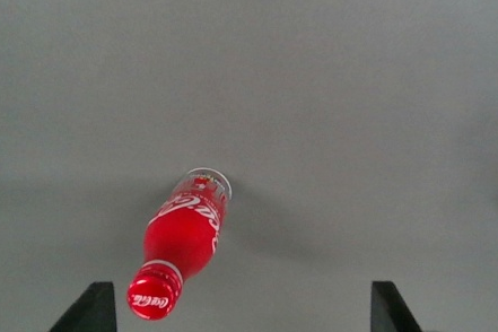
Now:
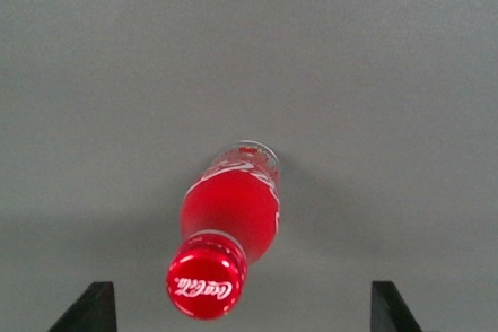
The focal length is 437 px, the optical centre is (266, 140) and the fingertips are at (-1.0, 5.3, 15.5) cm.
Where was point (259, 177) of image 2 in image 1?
[201, 212]
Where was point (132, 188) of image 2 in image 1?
[113, 203]
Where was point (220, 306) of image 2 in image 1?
[162, 311]
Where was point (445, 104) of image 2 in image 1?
[364, 139]
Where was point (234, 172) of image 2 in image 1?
[182, 209]
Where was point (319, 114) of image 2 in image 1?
[261, 147]
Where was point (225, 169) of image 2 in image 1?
[176, 207]
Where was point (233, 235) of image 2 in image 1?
[173, 263]
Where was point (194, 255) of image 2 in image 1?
[144, 279]
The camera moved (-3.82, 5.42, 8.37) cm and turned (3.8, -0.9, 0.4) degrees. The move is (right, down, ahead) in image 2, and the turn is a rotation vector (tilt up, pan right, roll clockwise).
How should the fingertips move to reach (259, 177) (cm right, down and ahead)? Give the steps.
Match in image 1: (201, 212)
Lens distortion: small
Without the rotation = (201, 212) rotated by (-3.8, 0.9, -0.4) degrees = (208, 242)
Disparity in y = 242 - 177 = 65 px
Pixels from centre = 242 - 140 = 102 px
Depth = (focal length · move down - pixels from centre · move ahead) / disparity = (437 · 5.42 - 102 · 8.37) / 65 = (2368.54 - 853.74) / 65 = 1514.8 / 65 = 23.3 cm
Right of the camera = (x - centre x) · depth / focal length = (259 - 266) · 23.3 / 437 = -0.4 cm
Down from the camera = (y - centre y) · depth / focal length = (177 - 140) · 23.3 / 437 = 2.0 cm
From the fingertips = (right, down, depth) - fingertips = (-0.4, 2.0, 23.3) - (-1.0, 5.3, 15.5) = (0.6, -3.3, 7.8) cm
Is that point where the fingertips would close? no
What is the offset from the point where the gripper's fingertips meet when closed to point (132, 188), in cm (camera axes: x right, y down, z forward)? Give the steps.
Match in image 1: (113, 203)
Lens distortion: small
Without the rotation = (113, 203) rotated by (-3.8, 0.9, -0.4) degrees = (119, 234)
Disparity in y = 234 - 188 = 46 px
Pixels from centre = 234 - 140 = 94 px
Depth = (focal length · move down - pixels from centre · move ahead) / disparity = (437 · 5.42 - 94 · 8.37) / 46 = (2368.54 - 786.78) / 46 = 1581.76 / 46 = 34.4 cm
Right of the camera = (x - centre x) · depth / focal length = (132 - 266) · 34.4 / 437 = -10.5 cm
Down from the camera = (y - centre y) · depth / focal length = (188 - 140) · 34.4 / 437 = 3.8 cm
From the fingertips = (right, down, depth) - fingertips = (-10.5, 3.8, 34.4) - (-1.0, 5.3, 15.5) = (-9.5, -1.5, 18.9) cm
Is that point where the fingertips would close? no
